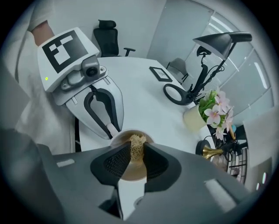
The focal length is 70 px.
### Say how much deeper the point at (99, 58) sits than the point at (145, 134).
By about 0.257 m.

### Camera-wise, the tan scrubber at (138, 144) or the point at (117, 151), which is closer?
That would be the point at (117, 151).

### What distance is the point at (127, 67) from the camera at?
It's about 0.363 m away.

